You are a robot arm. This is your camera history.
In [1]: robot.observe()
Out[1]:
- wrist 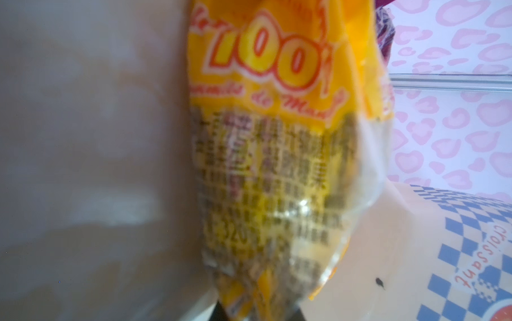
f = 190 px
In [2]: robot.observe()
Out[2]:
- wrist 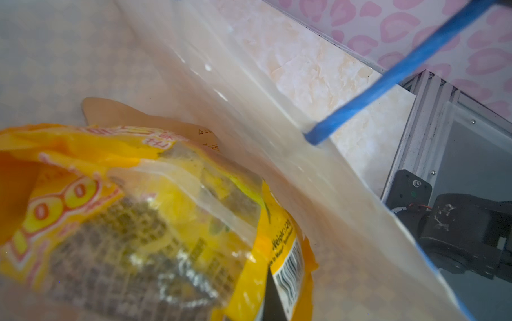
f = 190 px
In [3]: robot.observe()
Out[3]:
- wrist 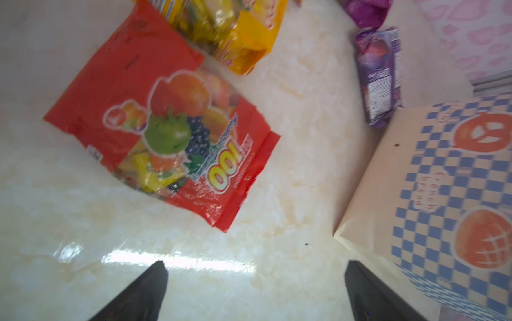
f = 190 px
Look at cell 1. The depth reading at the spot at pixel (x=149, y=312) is 0.065 m.
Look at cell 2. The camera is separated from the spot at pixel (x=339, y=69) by 0.397 m.
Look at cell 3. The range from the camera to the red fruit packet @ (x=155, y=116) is 0.154 m.
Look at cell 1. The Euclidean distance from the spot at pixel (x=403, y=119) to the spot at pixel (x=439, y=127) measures 0.092 m.
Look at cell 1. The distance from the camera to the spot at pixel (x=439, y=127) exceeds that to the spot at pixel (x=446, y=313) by 0.433 m.
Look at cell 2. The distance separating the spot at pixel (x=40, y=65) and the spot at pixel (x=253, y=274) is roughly 0.491 m.
